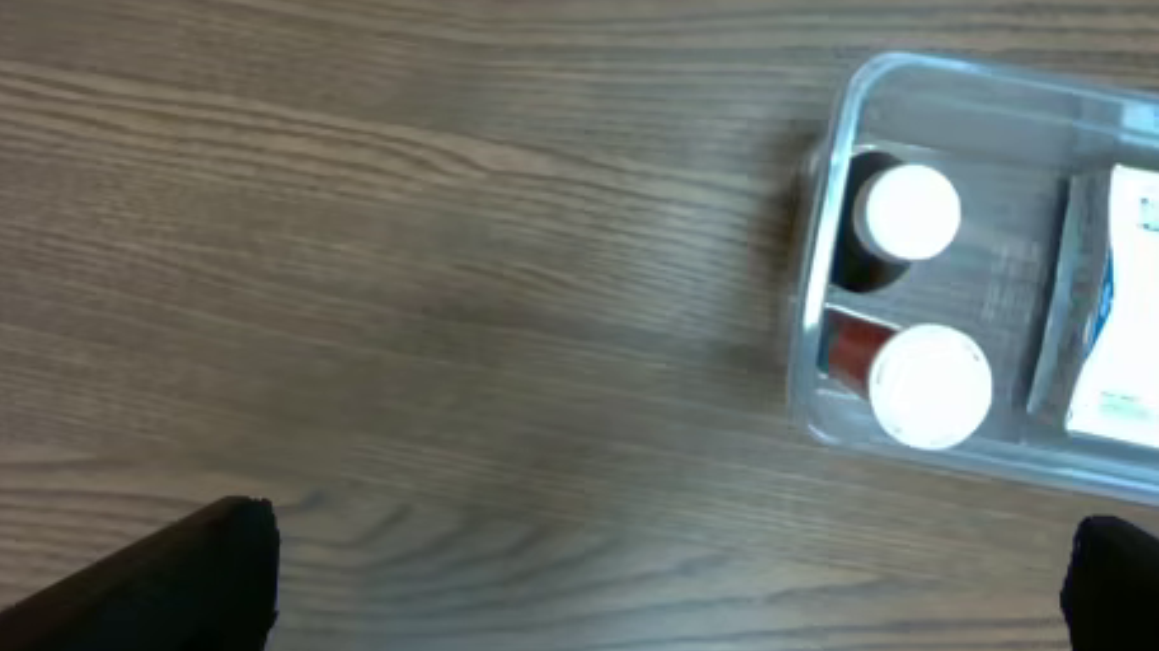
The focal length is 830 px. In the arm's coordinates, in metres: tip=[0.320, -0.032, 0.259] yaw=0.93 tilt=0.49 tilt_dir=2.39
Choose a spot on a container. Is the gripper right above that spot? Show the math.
Container: pixel (1012, 128)
Where the gripper would land: (631, 347)
Offset right in the picture ≈ 0.170 m
Offset up in the picture ≈ 0.100 m
Picture right, in the arm's axes = (cos(yaw), sin(yaw)) = (cos(0.93), sin(0.93)) = (0.598, 0.802)
Picture up, in the arm's axes = (-sin(yaw), cos(yaw)) = (-0.802, 0.598)
Move = offset right * picture right + offset up * picture up = 0.170 * (0.598, 0.802) + 0.100 * (-0.802, 0.598) = (0.021, 0.196) m
Goal = tip + move = (0.320, -0.032) + (0.021, 0.196) = (0.341, 0.164) m
Length of the move = sqrt(0.021^2 + 0.196^2) = 0.197 m
Lined up (within 0.02 m)? 0.197 >= 0.02, so no
